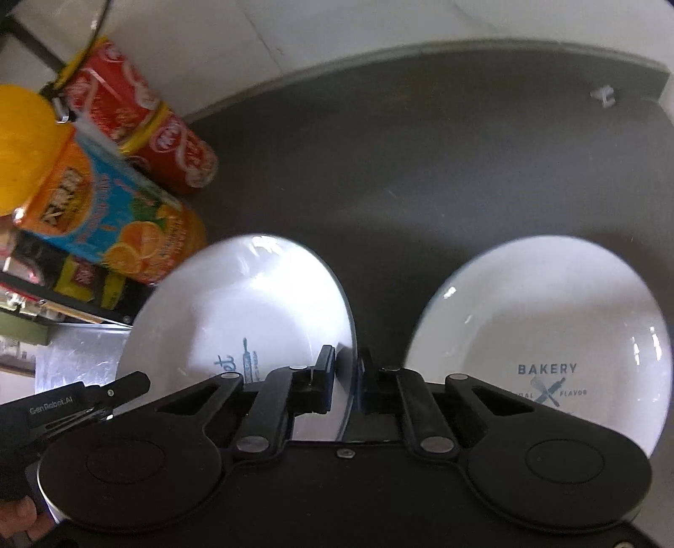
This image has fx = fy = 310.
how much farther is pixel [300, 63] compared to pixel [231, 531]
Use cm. 20.0 cm
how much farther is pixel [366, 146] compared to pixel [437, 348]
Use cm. 8.5 cm
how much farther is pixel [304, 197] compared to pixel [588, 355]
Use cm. 10.5 cm
